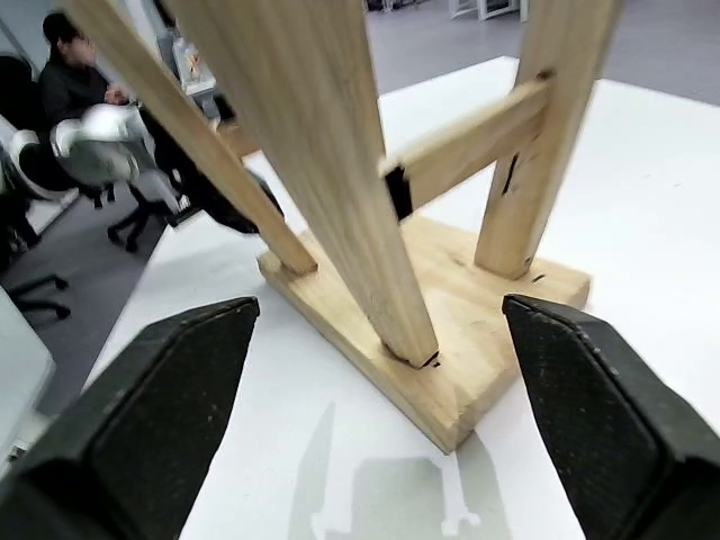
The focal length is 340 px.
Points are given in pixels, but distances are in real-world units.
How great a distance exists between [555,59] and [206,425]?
0.176 metres

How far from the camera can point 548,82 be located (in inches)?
5.71

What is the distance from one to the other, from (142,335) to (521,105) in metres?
0.157

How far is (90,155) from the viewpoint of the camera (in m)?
0.349

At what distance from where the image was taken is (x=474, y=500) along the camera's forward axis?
0.165 meters

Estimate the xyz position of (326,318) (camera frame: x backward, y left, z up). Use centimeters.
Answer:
(-24.6, 3.4, -2.4)

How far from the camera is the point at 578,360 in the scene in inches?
2.59

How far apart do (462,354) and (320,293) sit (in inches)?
4.94

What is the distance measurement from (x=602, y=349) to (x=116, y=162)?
440mm

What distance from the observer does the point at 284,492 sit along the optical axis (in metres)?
0.190

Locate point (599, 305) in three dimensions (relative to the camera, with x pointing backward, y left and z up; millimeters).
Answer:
(-229, -150, -13)

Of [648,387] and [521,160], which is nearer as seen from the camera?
[648,387]

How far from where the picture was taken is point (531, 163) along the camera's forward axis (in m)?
0.172

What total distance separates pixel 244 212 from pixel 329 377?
13.4 cm

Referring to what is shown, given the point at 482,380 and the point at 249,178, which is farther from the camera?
the point at 249,178

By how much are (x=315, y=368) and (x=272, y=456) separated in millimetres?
63

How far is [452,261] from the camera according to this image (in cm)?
25.8

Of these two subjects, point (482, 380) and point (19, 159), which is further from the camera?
point (19, 159)

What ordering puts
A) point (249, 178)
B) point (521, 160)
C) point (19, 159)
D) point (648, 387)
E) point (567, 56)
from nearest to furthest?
point (648, 387)
point (567, 56)
point (521, 160)
point (249, 178)
point (19, 159)

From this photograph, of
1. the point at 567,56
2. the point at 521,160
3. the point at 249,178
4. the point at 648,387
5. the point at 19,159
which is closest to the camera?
the point at 648,387

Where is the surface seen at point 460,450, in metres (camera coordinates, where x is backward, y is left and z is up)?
(-0.183, -0.046, -0.088)

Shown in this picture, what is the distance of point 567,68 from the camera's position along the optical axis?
0.137 m

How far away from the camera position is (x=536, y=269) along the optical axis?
9.13 inches
